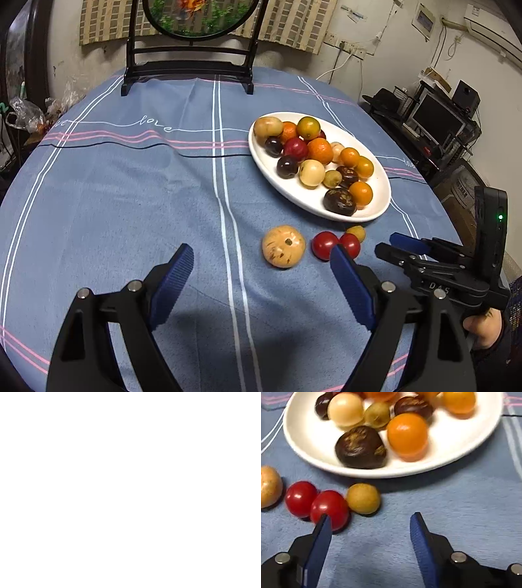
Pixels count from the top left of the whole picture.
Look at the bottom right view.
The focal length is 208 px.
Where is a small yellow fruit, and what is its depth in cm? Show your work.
Position in the image: (363, 498)
Endpoints: (345, 499), (381, 499)
Size in the image = 381 - 345 = 36 px
Physical size ≈ 2.8 cm
Depth = focal length × physical size / size in the image = 208 × 2.8 / 36 = 16.2 cm
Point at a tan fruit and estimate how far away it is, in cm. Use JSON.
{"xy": [261, 487], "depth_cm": 17.5}
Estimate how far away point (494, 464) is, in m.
0.164
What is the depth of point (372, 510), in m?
0.158
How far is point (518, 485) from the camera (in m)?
0.142
